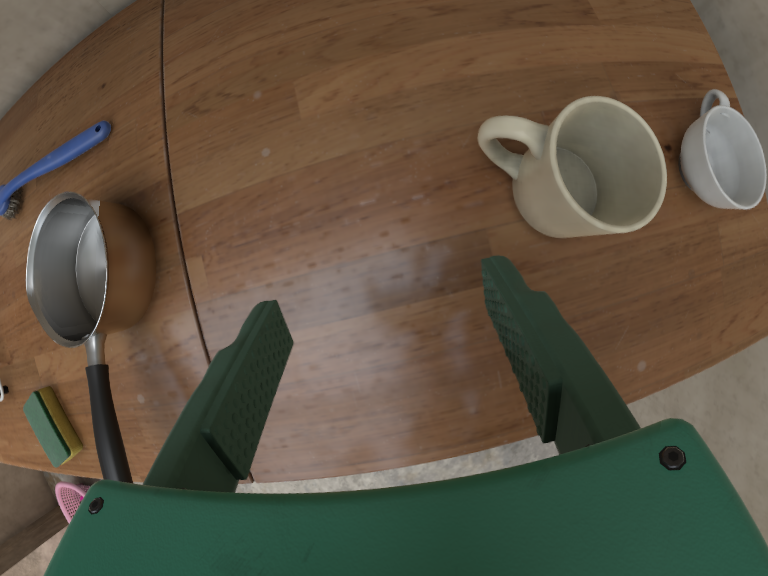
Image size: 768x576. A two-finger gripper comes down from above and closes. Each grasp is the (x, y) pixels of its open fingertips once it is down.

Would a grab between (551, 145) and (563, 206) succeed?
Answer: No

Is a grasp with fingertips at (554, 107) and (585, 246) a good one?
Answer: Yes

